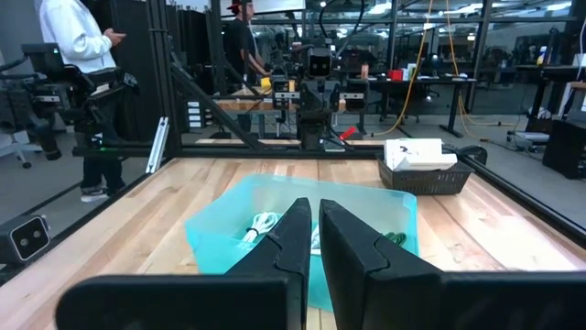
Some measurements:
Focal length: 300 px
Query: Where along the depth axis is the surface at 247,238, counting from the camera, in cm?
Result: 40.4cm
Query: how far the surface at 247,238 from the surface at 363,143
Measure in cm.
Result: 51.4cm
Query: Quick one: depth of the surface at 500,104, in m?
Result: 4.215m
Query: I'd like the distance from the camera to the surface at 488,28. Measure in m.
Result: 4.042m
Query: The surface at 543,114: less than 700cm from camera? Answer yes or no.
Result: Yes
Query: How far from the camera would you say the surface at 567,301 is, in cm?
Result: 3.5cm
